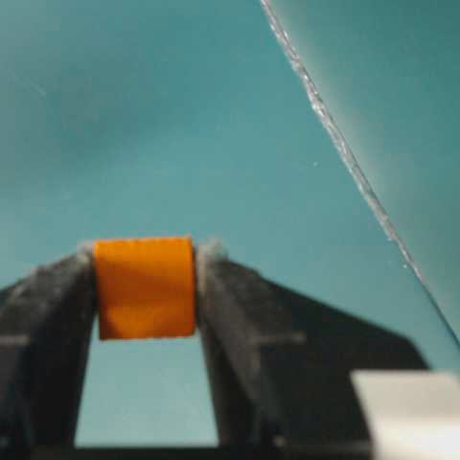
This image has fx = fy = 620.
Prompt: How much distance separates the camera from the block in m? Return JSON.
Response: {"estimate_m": 0.142}

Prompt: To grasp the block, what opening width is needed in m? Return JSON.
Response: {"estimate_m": 0.022}

